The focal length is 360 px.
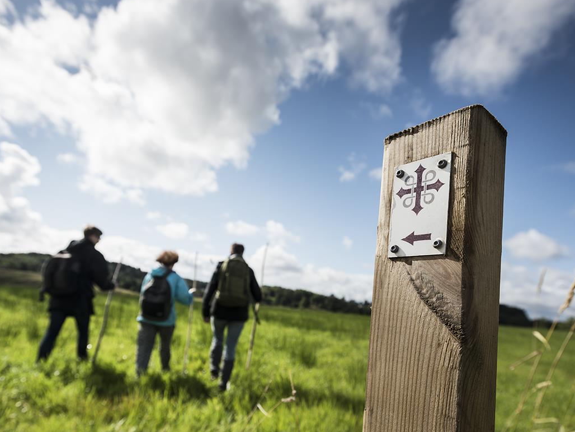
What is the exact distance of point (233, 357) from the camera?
482 cm

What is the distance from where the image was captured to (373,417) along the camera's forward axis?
1060mm

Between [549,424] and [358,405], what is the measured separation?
2.76 meters

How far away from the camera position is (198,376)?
5.11 meters

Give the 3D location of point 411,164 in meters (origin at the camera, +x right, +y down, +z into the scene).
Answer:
(0.38, -0.16, 1.09)

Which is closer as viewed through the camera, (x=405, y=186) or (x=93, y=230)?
(x=405, y=186)

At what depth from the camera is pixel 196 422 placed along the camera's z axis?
11.2 ft

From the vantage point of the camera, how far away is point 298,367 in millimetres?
5942

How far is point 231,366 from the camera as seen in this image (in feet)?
15.7

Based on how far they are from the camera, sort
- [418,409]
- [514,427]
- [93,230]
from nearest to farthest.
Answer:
[418,409] < [514,427] < [93,230]

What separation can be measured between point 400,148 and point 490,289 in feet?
1.61

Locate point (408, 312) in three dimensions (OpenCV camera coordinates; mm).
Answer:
(342, 273, 1014)

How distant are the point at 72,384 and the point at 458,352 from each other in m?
4.92

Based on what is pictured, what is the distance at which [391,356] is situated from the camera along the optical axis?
3.40ft

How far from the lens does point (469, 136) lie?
0.96 m

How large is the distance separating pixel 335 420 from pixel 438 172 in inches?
128

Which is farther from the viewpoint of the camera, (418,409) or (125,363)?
(125,363)

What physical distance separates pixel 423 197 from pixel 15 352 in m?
7.34

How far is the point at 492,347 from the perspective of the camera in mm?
988

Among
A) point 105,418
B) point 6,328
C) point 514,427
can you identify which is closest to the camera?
point 514,427

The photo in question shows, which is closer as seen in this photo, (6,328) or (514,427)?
(514,427)

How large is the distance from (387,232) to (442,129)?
339 millimetres

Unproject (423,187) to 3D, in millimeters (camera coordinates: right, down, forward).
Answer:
(398, -83, 1047)
